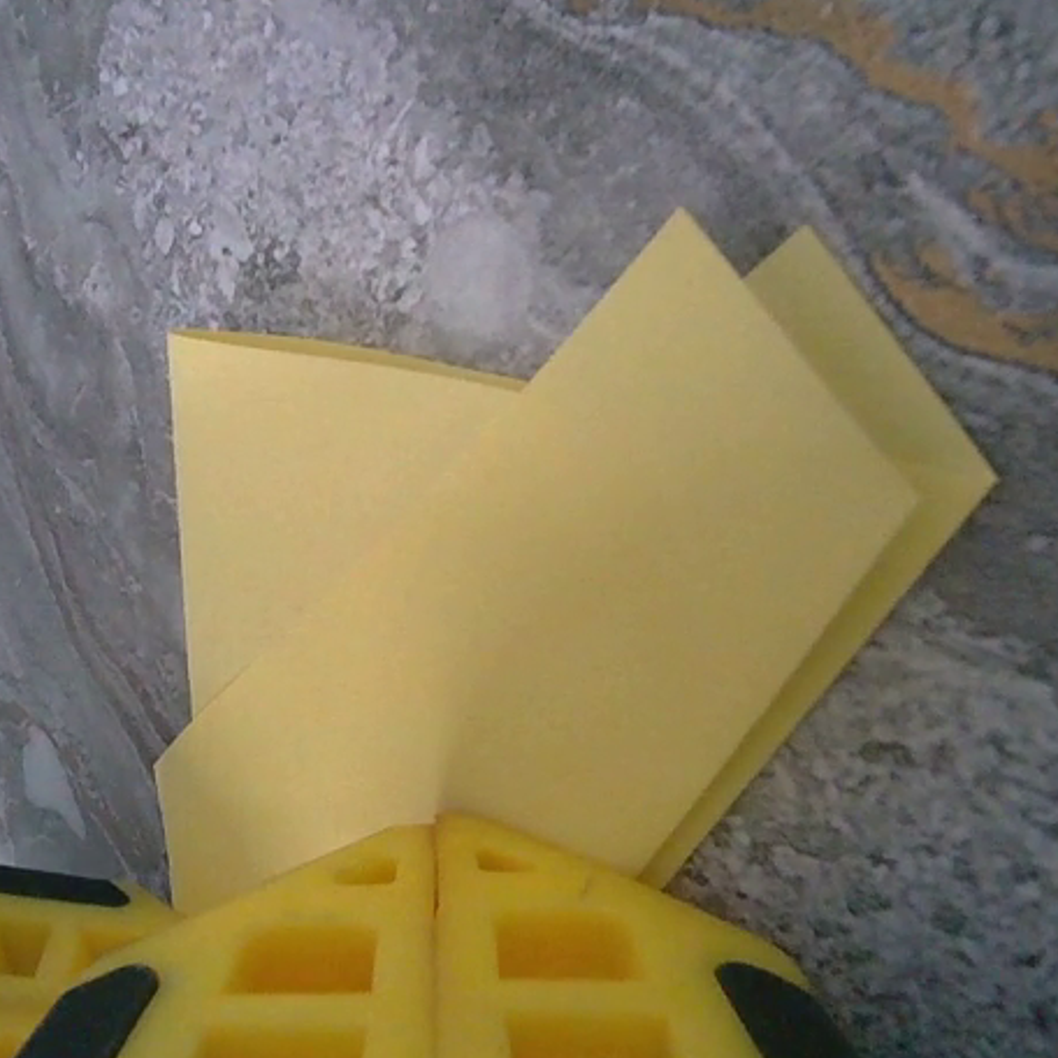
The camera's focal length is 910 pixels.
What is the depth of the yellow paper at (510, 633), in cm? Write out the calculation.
Real span ≈ 3.5 cm
Edge pixels: (397, 525), (690, 805)
Span in the image = √((690 - 397)² + (805 - 525)²) = 405 px
Distance from the camera = focal length · real span / span in the image = 910 · 3.5 / 405 = 7.9 cm
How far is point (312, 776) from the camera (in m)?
0.103
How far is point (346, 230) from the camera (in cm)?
8.9
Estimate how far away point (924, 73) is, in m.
0.055
